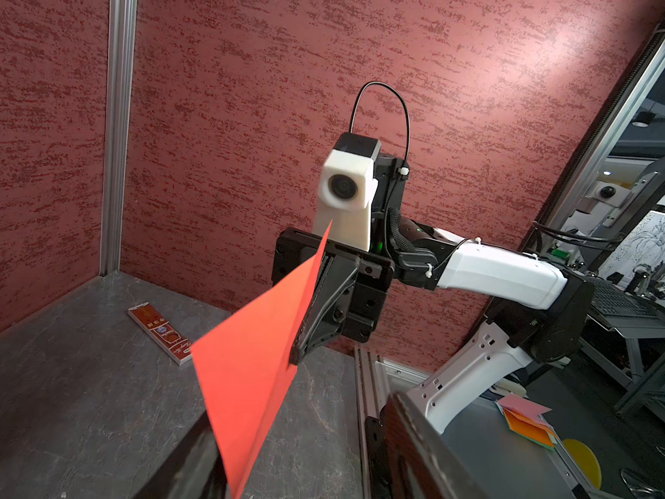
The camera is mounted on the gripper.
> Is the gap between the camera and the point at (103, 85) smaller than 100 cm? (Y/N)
Y
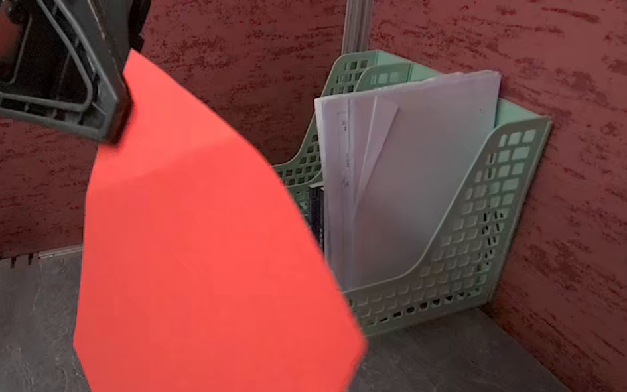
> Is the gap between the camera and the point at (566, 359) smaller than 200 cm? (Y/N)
Y
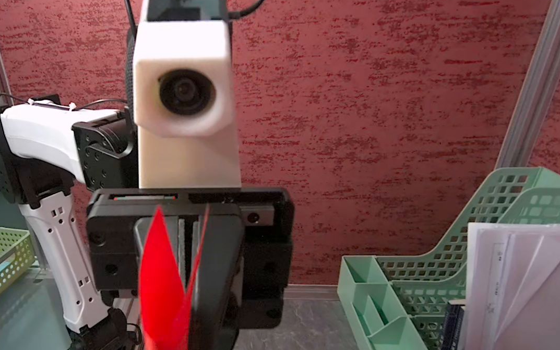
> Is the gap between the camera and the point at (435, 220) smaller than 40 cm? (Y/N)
N
